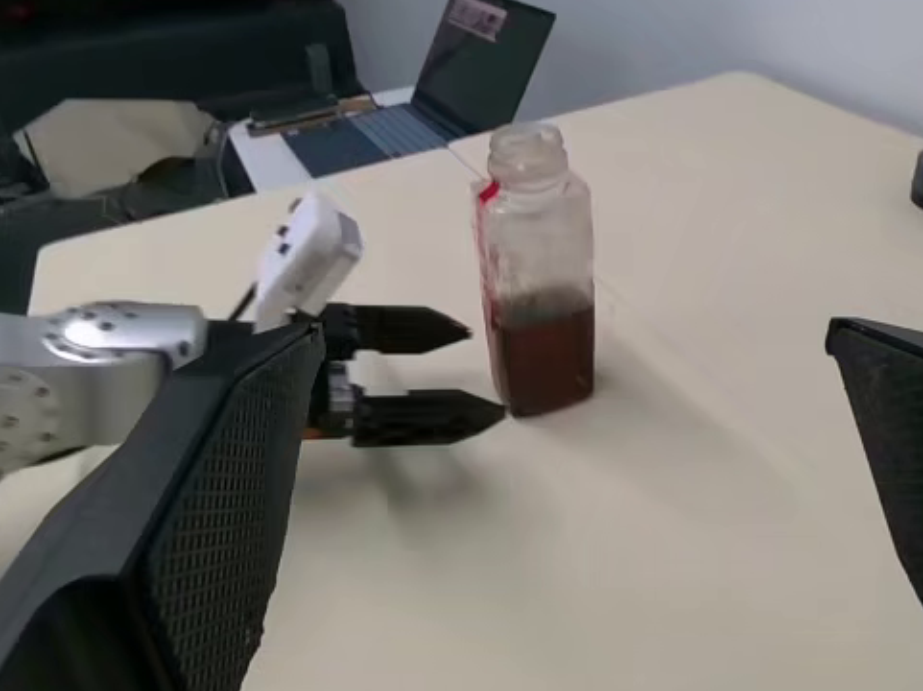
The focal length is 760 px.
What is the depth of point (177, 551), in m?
0.062
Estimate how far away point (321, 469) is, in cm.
38.9
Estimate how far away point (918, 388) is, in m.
0.082
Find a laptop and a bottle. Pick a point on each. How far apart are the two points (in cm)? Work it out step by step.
Laptop: pixel (486, 48), depth ≈ 111.9 cm
Bottle: pixel (534, 206), depth ≈ 35.8 cm
Difference in the image plane ≈ 30.6 cm
Depth difference = 111.9 - 35.8 = 76.1 cm
Distance = sqrt(difference in the image plane^2 + depth difference^2) = sqrt(30.6^2 + 76.1^2) = 82.0 cm
